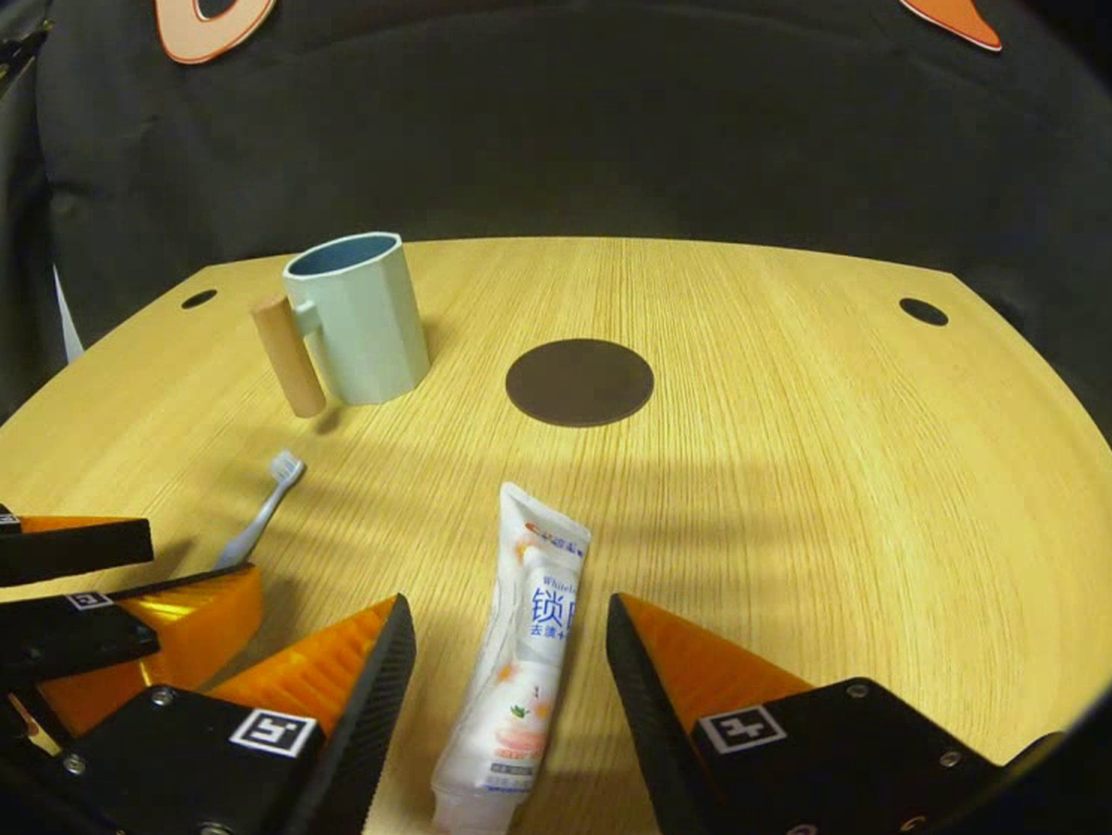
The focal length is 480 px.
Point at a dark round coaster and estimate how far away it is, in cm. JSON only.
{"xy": [581, 383], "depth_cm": 28.6}
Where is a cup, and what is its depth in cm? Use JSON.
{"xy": [342, 311], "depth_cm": 24.8}
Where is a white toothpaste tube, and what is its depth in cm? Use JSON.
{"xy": [508, 699], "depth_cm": 12.2}
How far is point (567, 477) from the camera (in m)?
0.23
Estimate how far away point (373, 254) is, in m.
0.29
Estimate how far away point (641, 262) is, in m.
0.43
